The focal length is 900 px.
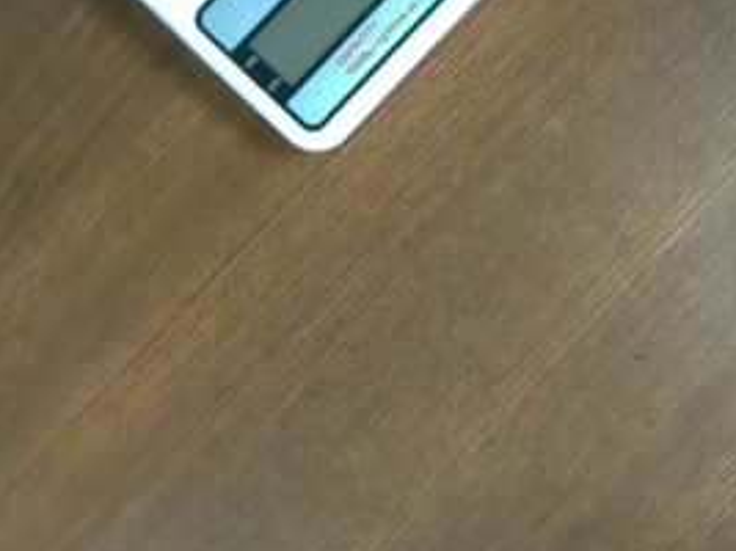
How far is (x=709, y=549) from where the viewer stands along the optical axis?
0.30 meters

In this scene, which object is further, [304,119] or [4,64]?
[4,64]

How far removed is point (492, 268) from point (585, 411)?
0.06m

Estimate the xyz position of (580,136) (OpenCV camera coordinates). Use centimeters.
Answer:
(7.3, -4.8, 30.5)

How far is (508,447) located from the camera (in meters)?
0.31

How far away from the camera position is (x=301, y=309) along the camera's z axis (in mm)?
310

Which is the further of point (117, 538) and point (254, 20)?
point (117, 538)

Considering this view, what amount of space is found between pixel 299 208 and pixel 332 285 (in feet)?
0.10

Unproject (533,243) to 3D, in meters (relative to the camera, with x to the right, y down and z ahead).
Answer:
(0.057, -0.011, 0.306)

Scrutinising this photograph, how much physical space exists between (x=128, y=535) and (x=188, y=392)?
5.3 centimetres

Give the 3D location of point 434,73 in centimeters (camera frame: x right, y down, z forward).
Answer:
(2.3, -7.1, 30.8)

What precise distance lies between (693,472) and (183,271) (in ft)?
0.61

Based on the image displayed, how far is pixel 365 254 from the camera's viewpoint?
309mm

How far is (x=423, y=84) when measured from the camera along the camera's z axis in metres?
0.31

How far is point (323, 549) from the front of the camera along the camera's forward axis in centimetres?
30.9

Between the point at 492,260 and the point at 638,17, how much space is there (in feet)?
0.33

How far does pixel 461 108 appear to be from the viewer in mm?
308

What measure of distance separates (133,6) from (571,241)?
0.17m

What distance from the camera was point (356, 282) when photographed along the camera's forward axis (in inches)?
12.18

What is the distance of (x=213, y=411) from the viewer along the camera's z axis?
0.31 metres
